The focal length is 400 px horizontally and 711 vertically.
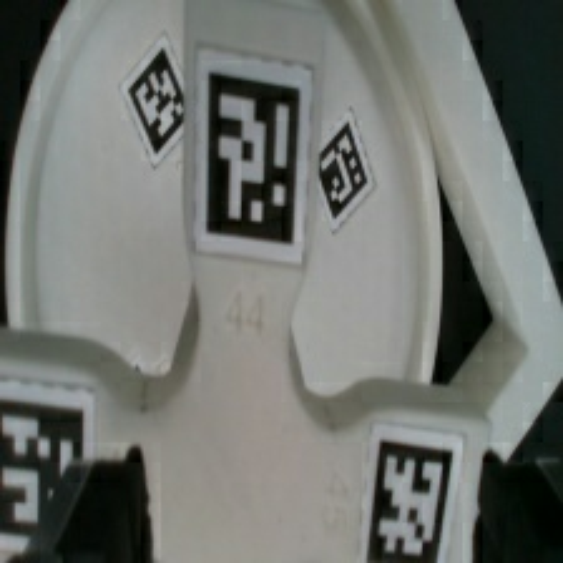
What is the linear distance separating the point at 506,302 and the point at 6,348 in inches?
8.12

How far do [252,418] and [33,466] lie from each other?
0.167 feet

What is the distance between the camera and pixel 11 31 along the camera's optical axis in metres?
0.18

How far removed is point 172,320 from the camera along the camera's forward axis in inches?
7.85

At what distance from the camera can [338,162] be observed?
19.9 cm

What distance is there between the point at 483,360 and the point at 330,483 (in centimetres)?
14.8

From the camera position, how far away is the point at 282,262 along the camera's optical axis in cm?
9.2

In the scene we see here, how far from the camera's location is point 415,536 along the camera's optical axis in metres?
0.11

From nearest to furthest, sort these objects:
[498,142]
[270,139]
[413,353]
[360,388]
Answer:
1. [270,139]
2. [360,388]
3. [498,142]
4. [413,353]

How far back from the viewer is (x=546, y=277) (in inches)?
7.57

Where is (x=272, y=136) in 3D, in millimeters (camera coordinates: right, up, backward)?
(-3, 18, -89)

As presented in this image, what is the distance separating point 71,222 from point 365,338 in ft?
0.49

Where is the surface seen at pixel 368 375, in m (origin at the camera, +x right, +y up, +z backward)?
(0.045, -0.030, -0.216)

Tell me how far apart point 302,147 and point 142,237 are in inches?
4.99

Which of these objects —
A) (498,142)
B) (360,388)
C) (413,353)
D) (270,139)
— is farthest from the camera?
(413,353)

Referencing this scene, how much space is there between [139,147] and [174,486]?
118 mm

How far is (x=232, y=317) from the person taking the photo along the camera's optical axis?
93 mm

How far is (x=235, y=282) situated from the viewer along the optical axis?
0.302 ft

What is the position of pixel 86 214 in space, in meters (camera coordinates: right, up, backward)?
(-0.094, 0.016, -0.188)

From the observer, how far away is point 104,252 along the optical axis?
191 mm

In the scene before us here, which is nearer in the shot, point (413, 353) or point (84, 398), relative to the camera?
point (84, 398)

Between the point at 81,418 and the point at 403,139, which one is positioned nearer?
the point at 81,418

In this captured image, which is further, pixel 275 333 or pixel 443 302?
pixel 443 302
